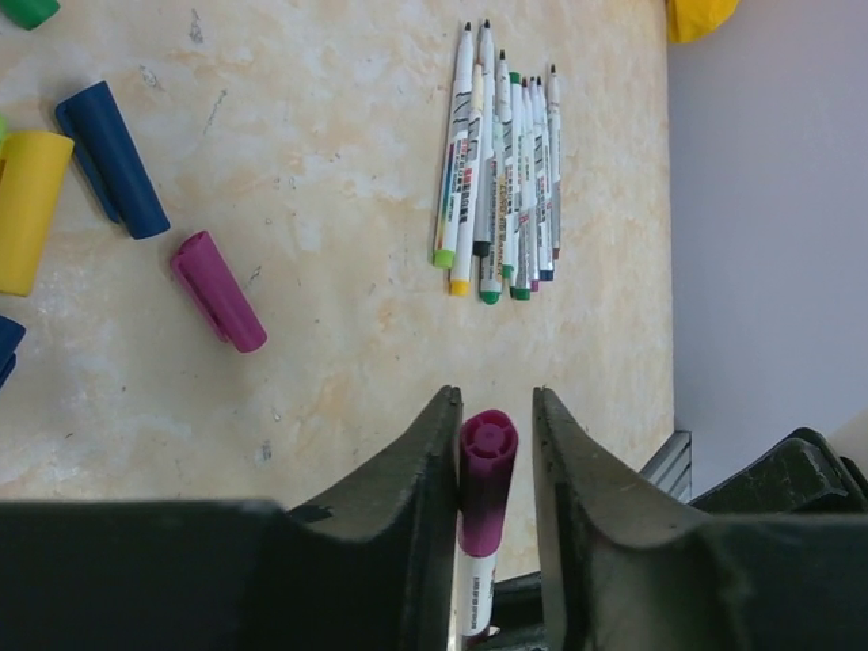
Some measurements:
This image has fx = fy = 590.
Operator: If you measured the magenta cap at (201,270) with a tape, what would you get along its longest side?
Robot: About 40 mm
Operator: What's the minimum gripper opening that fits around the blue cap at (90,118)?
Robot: About 15 mm
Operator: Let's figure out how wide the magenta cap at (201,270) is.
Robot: About 14 mm
